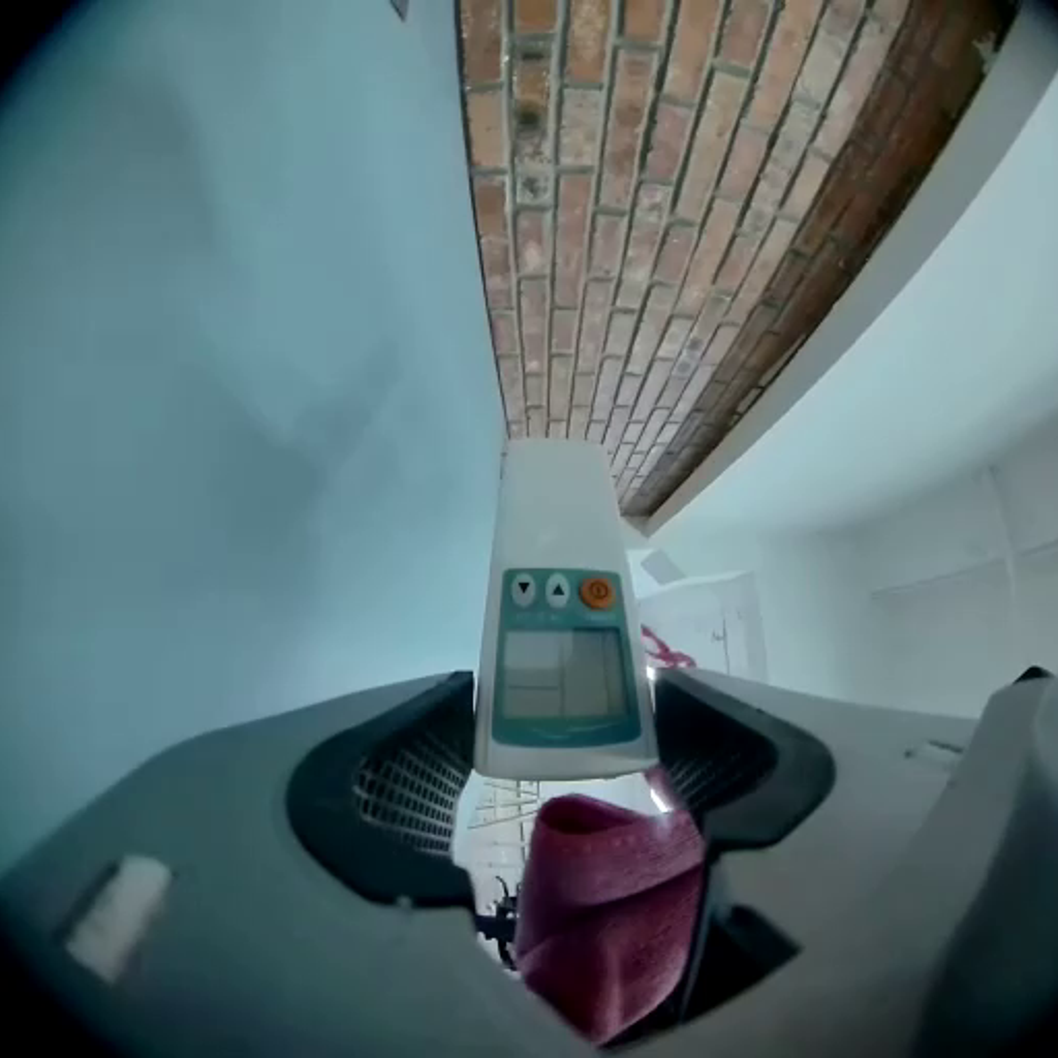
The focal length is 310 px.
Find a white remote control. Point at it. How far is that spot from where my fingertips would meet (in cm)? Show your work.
Where the fingertips would meet: pixel (588, 661), depth ≈ 11.0 cm
White remote control: pixel (558, 618), depth ≈ 9.3 cm
Ahead = object depth - fingertip depth = 9.3 - 11.0 = -1.7 cm
Right of the fingertips ≈ -1.0 cm
Down from the fingertips ≈ -2.3 cm
Straight-line distance = √(ahead² + right² + down²) = √((-1.7)² + (-1.0)² + (-2.3)²) = 3.0 cm
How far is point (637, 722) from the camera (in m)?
0.08
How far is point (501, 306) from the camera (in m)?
0.50
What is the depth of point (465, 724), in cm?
7.8
